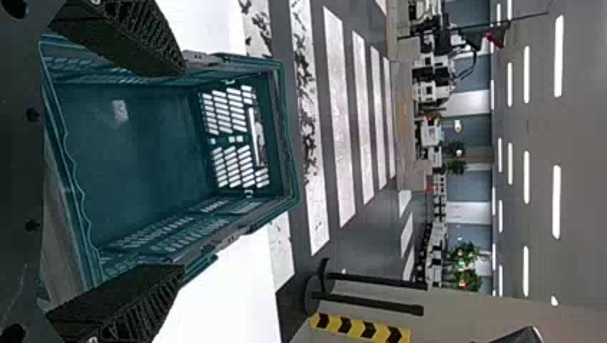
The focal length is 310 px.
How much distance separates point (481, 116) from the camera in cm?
1275.2

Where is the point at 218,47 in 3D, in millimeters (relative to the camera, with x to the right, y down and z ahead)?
(-153, -220, 554)

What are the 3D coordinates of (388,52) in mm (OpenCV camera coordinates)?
(1615, -2248, 5881)

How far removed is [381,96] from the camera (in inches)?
207.34

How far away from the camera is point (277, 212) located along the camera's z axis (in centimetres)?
40.2

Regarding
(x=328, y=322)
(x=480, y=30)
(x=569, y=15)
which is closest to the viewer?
(x=328, y=322)

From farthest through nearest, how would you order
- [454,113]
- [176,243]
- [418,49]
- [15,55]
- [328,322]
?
[454,113] > [418,49] > [328,322] > [176,243] > [15,55]

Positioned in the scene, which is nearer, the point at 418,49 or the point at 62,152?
the point at 62,152

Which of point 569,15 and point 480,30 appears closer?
point 569,15

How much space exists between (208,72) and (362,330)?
2.455 metres

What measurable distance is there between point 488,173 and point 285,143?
48.417 feet

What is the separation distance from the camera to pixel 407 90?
23.560ft

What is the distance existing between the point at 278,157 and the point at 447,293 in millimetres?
2914

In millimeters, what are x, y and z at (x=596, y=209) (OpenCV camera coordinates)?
(3639, 491, 3829)

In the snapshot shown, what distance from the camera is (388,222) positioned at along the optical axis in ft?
18.190

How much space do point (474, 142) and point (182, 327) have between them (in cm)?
1461.9

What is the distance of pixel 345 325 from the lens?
2.424 m

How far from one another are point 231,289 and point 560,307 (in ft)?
9.732

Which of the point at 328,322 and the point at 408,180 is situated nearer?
the point at 328,322

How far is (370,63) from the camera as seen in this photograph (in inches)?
182.42

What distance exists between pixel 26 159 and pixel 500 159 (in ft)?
42.517

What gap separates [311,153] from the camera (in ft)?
8.815

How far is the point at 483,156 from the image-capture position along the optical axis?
12.945 metres
